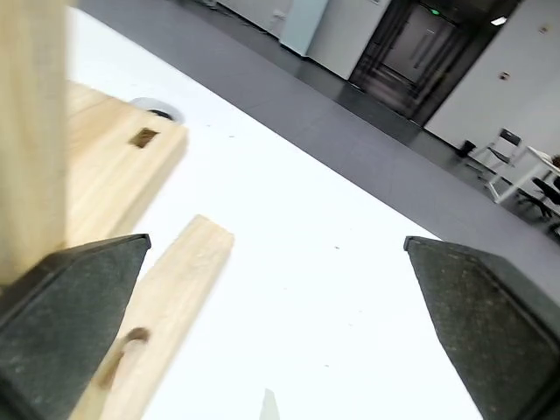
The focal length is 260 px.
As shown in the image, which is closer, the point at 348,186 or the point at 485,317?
the point at 485,317

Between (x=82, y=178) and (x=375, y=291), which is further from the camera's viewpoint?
(x=375, y=291)

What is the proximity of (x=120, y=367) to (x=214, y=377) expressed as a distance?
5.1cm

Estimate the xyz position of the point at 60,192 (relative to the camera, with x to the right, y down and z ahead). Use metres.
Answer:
(-0.057, -0.009, 0.069)

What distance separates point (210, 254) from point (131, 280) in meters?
0.096

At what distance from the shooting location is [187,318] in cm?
14.6

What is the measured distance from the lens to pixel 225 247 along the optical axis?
19.1 cm

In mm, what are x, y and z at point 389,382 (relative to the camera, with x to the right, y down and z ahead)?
(82, 116, 196)

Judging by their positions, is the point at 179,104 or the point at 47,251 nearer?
the point at 47,251

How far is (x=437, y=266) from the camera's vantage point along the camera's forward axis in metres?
0.077

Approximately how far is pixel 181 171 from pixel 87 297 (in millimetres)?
217

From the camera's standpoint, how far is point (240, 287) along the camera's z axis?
19.7 centimetres

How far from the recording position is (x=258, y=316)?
0.615 feet

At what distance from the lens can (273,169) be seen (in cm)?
33.9

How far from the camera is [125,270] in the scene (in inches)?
3.18

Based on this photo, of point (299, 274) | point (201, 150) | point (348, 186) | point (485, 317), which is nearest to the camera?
point (485, 317)

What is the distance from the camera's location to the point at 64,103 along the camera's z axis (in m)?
0.065

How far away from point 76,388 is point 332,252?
0.235 m

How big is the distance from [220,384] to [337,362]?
8.5cm

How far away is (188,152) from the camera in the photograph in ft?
0.949

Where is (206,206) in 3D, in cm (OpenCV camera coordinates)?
(-6.6, -1.7, 24.3)

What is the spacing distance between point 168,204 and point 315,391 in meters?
0.180

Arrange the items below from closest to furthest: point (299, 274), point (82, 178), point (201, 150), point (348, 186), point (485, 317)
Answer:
point (485, 317) → point (82, 178) → point (299, 274) → point (201, 150) → point (348, 186)
